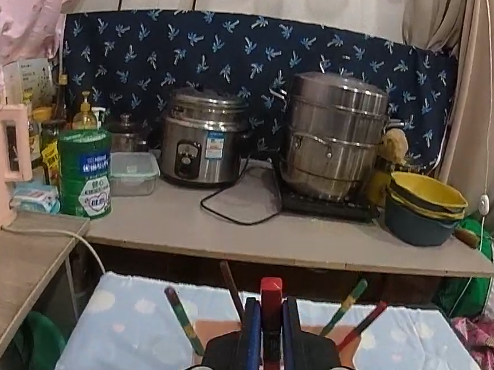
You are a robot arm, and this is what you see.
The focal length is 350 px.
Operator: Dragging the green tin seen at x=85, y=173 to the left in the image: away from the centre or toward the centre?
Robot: away from the centre
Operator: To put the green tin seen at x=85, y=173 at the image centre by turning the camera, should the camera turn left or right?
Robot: left
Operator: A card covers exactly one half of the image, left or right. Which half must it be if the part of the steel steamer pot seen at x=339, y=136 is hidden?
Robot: right
